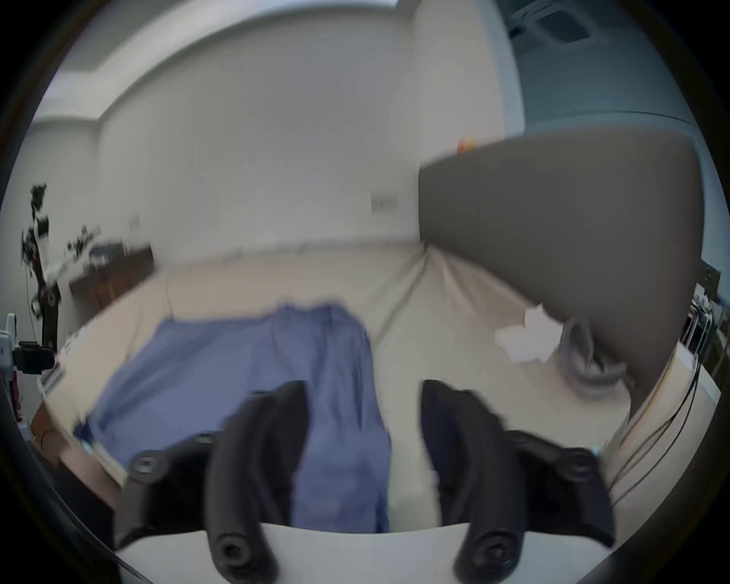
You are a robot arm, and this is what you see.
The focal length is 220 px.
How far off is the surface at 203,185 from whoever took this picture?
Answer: Close to 113.8 cm.
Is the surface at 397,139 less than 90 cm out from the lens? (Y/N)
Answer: N
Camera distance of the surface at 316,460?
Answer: The camera is 22.2 cm from the surface at 316,460.
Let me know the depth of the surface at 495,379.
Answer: Close to 31.3 cm.
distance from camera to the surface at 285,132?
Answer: Maybe 111.0 cm.
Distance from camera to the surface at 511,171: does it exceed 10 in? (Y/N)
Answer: Y
